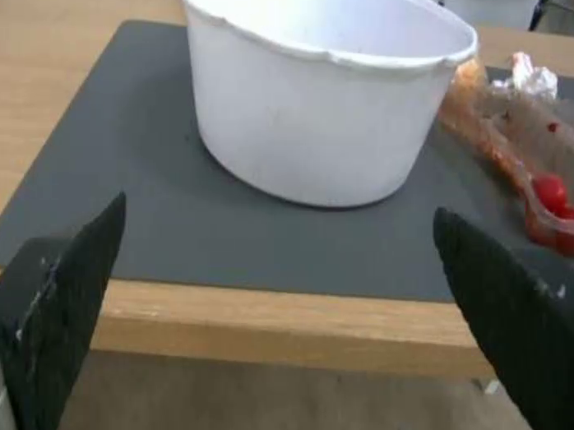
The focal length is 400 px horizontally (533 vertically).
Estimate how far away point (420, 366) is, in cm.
23.0
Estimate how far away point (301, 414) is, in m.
1.09
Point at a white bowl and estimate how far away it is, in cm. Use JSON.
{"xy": [326, 67], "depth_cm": 23.0}
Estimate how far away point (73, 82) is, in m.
0.40
